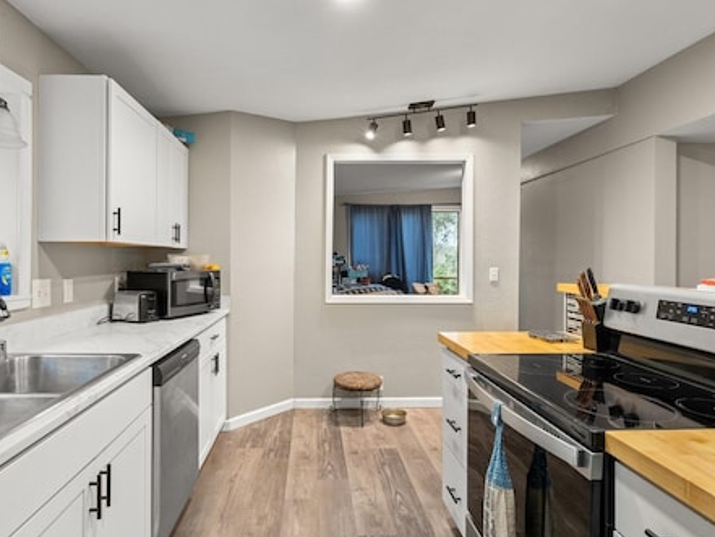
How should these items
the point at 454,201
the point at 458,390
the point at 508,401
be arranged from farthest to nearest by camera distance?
the point at 454,201 → the point at 458,390 → the point at 508,401

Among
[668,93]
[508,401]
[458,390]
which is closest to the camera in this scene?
[508,401]

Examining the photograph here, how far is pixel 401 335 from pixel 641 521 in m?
2.88

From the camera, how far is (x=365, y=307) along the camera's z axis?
12.3 feet

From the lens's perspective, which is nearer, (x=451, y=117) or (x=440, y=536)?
(x=440, y=536)

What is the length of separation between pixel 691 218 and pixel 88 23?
410cm

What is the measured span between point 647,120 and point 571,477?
3.12 metres

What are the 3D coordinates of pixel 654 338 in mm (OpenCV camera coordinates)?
(1006, 235, 1584)

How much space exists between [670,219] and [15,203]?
4057mm

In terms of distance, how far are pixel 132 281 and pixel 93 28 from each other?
1.47m

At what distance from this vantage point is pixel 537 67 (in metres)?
2.98

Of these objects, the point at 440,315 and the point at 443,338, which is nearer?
the point at 443,338

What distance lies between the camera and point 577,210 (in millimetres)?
4149

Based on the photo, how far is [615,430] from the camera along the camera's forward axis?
1004 mm

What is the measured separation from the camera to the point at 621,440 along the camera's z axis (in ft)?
3.15

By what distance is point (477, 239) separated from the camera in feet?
12.2

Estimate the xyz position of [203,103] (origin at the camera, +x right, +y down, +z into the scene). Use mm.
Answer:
(-1161, -1240, 3080)

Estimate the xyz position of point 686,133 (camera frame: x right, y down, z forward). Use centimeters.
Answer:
(222, -93, 312)

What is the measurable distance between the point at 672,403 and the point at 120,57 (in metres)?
2.93

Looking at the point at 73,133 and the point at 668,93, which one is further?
the point at 668,93

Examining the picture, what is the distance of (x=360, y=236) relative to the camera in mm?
7614

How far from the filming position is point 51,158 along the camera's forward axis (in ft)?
6.51

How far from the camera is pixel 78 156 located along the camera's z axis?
1997 millimetres
